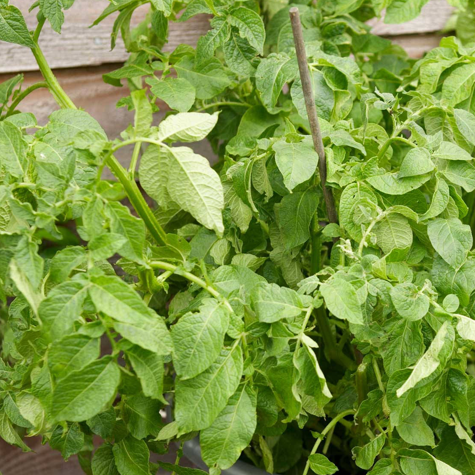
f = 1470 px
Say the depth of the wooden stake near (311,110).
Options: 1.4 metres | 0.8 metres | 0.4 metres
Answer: 1.4 metres
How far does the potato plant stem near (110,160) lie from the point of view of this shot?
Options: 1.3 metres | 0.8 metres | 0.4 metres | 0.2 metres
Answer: 1.3 metres
